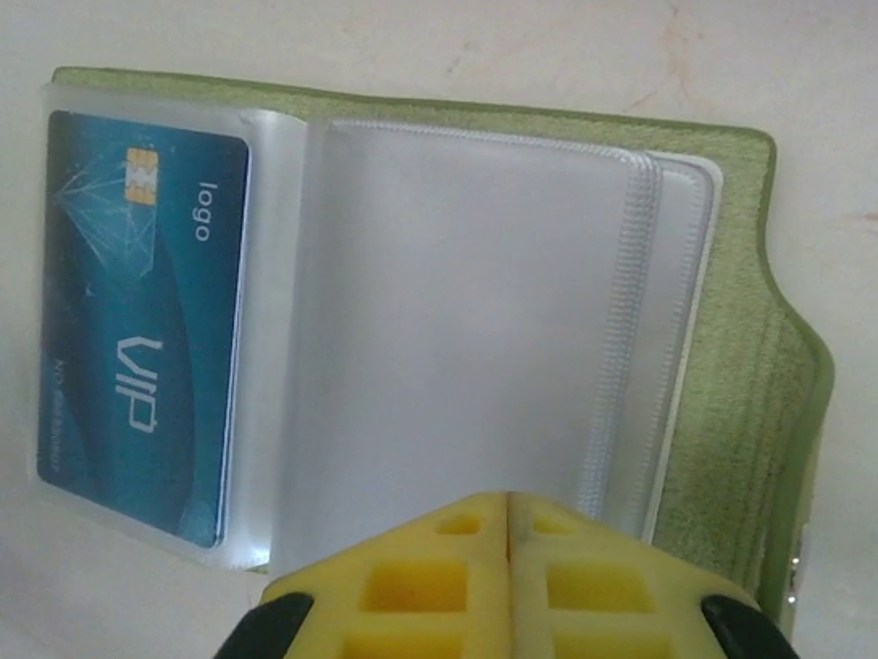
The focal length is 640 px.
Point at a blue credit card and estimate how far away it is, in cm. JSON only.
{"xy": [144, 197], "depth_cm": 12.8}
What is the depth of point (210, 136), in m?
0.121
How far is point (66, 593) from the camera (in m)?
0.170
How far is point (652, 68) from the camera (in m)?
0.106
